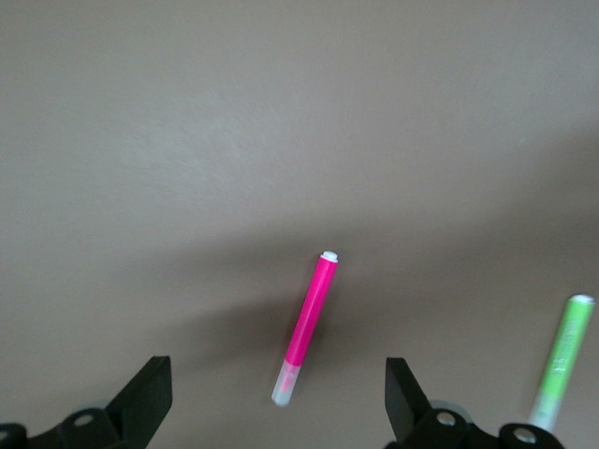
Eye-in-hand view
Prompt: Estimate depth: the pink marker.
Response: 286 mm

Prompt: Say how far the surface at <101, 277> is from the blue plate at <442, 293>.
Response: not in frame

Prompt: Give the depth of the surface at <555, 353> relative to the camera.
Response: 338 mm

